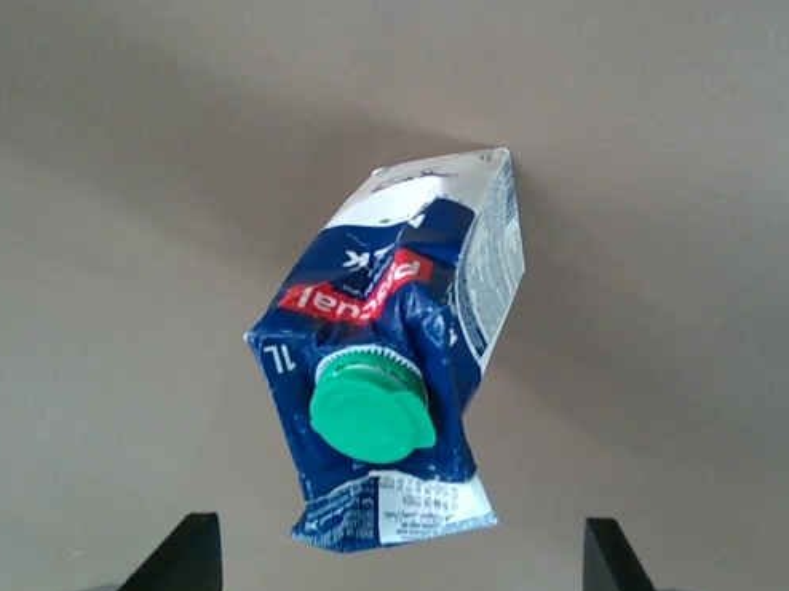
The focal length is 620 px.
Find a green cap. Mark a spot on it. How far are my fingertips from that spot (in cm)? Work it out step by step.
Where the fingertips would meet: pixel (409, 532), depth ≈ 16.4 cm
Green cap: pixel (369, 401), depth ≈ 15.9 cm
Forward = object depth - fingertip depth = 15.9 - 16.4 = -0.5 cm
Right of the fingertips ≈ -1.0 cm
Down from the fingertips ≈ -3.6 cm
Total distance = √(forward² + right² + down²) = √((-0.5)² + (-1.0)² + (-3.6)²) = 3.8 cm
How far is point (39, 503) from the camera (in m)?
0.487
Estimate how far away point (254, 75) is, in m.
0.316
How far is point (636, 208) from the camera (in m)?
0.322
